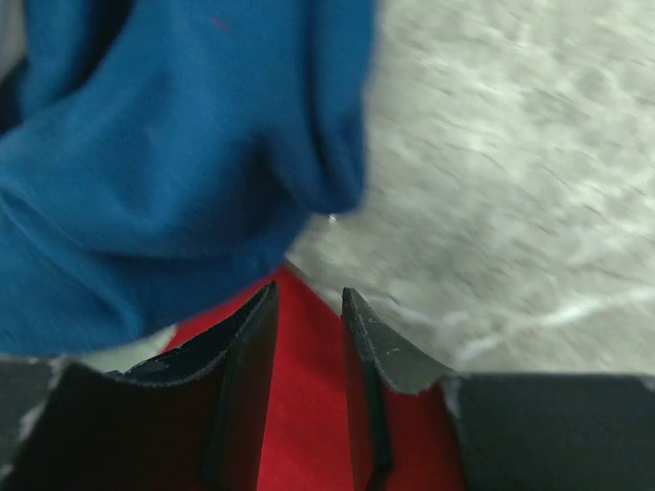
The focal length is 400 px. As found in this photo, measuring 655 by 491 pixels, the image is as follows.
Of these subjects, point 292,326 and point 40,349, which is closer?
point 40,349

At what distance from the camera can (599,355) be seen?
6.55 inches

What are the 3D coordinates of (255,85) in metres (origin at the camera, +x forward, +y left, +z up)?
(0.064, 0.011, 0.026)

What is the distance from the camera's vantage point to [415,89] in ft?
0.545

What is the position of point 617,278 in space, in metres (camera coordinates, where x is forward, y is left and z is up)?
(0.164, -0.120, -0.013)

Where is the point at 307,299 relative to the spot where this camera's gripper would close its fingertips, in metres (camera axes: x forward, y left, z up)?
(0.026, 0.002, -0.005)

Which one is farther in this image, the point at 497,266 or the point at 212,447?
the point at 497,266

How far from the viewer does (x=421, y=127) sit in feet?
0.548

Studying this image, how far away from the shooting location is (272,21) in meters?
0.062

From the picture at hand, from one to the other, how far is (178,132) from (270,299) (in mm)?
66

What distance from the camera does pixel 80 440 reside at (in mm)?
35

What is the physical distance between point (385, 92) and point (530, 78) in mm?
59

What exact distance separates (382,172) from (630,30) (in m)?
0.111

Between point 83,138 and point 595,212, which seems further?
point 595,212

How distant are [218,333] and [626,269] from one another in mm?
164

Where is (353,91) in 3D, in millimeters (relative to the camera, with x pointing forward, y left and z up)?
(73, -5, 29)

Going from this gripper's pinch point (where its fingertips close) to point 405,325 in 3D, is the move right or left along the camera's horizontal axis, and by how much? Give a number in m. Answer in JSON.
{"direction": "right", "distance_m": 0.040}

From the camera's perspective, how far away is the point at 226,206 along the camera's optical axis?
82mm

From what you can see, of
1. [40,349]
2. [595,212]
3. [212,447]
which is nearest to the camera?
[212,447]

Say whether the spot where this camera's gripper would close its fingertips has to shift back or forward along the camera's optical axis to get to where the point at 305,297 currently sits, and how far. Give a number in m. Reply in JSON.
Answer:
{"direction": "forward", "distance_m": 0.026}

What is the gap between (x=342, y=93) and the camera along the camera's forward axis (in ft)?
0.233

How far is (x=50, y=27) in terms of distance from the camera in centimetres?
9.2

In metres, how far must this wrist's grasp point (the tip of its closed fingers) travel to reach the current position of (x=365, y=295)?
0.033

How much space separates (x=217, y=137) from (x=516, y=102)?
0.463 feet

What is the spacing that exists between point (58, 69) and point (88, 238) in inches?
1.92

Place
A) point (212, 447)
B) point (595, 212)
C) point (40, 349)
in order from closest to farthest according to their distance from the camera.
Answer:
point (212, 447) < point (40, 349) < point (595, 212)

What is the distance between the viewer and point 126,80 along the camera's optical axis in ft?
0.277
